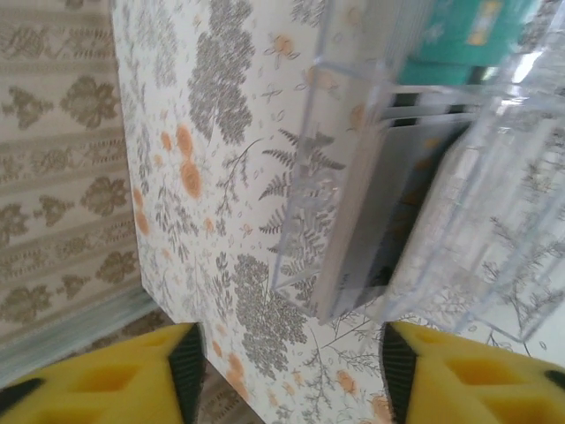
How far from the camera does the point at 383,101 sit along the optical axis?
0.316 feet

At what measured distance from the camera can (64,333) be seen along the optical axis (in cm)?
54.2

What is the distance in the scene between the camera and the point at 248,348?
400 millimetres

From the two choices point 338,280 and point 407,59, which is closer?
point 407,59

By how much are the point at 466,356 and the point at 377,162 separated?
5.8 centimetres

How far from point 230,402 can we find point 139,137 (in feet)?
1.310

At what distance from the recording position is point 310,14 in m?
0.212

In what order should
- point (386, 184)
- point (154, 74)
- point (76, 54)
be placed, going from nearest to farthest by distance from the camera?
point (386, 184) < point (154, 74) < point (76, 54)

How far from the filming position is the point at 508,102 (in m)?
0.156

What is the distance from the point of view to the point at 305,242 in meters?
0.278

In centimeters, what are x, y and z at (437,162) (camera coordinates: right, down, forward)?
(5.7, -1.9, 12.9)

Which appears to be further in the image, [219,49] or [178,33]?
[178,33]

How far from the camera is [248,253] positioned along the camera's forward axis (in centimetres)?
33.8

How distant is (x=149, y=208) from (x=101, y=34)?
0.225 meters

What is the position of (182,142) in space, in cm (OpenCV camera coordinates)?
(-10.9, -7.4, 36.2)

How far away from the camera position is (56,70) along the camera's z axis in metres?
0.404

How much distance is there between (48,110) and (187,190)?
0.209 metres

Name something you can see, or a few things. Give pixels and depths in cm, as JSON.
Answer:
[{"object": "greyish card", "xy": [366, 230], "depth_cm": 12.5}]
